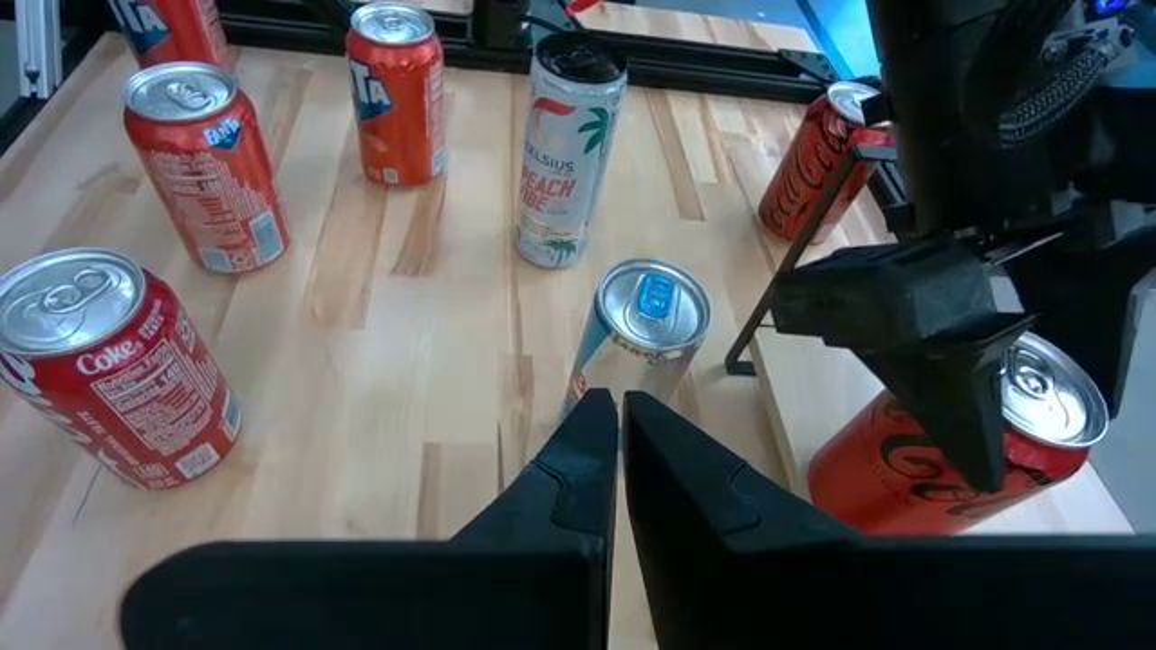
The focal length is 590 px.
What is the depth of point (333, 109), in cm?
52.4
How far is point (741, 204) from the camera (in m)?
0.53
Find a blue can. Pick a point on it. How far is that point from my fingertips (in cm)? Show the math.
Where the fingertips would meet: at (632, 423), depth ≈ 10.9 cm
Blue can: at (645, 324), depth ≈ 25.1 cm
Ahead = object depth − fingertip depth = 25.1 − 10.9 = 14.2 cm
Right of the fingertips ≈ 1.9 cm
Down from the fingertips ≈ -1.8 cm
Distance = √(ahead² + right² + down²) = √(14.2² + 1.9² + (-1.8)²) = 14.4 cm
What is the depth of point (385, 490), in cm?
32.2
